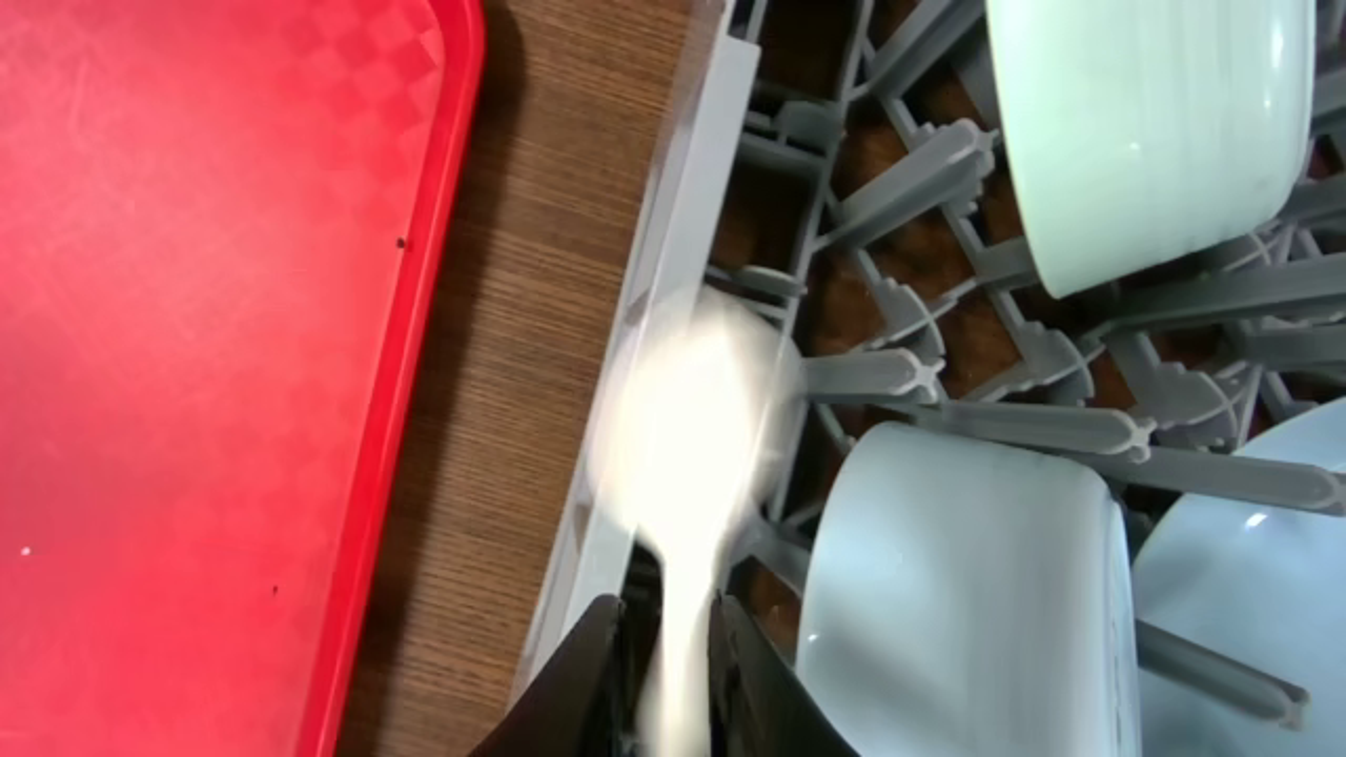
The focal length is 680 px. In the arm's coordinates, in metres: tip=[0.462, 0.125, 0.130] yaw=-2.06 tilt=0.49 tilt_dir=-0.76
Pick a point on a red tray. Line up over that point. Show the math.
Red tray: at (236, 129)
Where the gripper would land: (642, 574)
Error right in the picture: about -0.122 m
Error up in the picture: about 0.119 m
Picture right, in the arm's axes = (cos(yaw), sin(yaw)) = (cos(-2.06), sin(-2.06)) = (-0.470, -0.883)
Picture up, in the arm's axes = (-sin(yaw), cos(yaw)) = (0.883, -0.470)
Move = error right * picture right + error up * picture up = -0.122 * (-0.470, -0.883) + 0.119 * (0.883, -0.470) = (0.162, 0.052) m
New position = tip + move = (0.462, 0.125) + (0.162, 0.052) = (0.624, 0.177) m
Length of the move = sqrt(0.162^2 + 0.052^2) = 0.170 m
Lined up before the move (within 0.02 m)? 0.170 >= 0.02, so no
